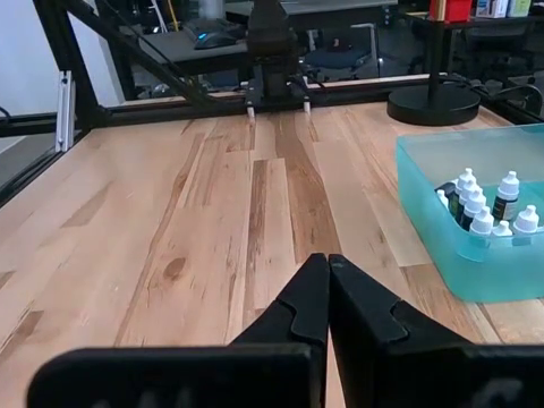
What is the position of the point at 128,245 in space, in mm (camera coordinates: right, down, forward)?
(-144, 42, 383)

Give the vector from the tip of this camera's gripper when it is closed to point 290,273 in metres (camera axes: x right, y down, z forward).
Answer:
(-0.001, 0.041, 0.210)

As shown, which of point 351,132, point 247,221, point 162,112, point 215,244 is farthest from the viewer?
point 162,112

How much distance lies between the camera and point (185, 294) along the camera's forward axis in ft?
1.021

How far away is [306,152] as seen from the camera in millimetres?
540

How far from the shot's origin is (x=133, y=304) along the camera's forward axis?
1.011 ft

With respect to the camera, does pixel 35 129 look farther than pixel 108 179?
Yes

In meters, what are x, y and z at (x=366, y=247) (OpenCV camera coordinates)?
(0.087, 0.040, 0.335)

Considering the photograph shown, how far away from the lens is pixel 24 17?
238.1cm

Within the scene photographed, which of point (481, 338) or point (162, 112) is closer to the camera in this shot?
point (481, 338)

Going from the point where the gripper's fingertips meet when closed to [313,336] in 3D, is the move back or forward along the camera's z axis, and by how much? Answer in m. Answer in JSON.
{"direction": "back", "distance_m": 0.048}

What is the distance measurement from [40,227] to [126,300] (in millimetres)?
196

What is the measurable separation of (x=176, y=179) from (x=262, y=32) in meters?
0.314

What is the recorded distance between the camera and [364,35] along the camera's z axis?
3319 mm

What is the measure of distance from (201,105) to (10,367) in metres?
0.569

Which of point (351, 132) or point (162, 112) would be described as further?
point (162, 112)

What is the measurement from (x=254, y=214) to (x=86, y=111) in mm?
499

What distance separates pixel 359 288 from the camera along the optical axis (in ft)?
0.259

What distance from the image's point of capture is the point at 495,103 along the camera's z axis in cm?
60.8

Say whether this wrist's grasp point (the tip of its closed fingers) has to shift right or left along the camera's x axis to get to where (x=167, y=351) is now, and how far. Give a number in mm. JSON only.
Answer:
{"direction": "left", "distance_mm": 27}

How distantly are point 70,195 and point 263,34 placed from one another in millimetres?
401

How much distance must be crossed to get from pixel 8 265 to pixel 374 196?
382 millimetres

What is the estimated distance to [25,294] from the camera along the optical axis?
33.4 cm

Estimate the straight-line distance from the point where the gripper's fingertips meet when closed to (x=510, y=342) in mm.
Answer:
199

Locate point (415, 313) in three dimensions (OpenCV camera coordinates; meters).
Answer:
(0.027, 0.020, 0.067)

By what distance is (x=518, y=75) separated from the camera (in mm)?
3213

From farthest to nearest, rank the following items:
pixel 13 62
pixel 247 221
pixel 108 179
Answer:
pixel 13 62, pixel 108 179, pixel 247 221
